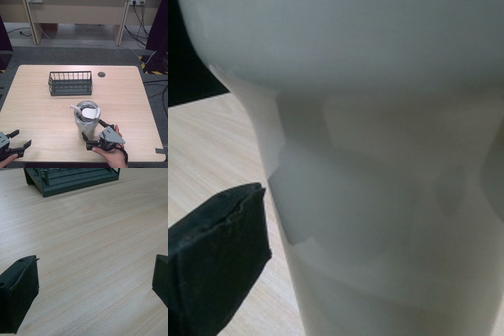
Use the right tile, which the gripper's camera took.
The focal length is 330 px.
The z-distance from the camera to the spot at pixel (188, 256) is 6.6 cm.
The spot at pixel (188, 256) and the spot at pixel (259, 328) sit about 13.2 cm from each other.
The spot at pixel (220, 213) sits 7.7 cm from the camera.
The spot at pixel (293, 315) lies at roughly 18.2 cm from the camera.
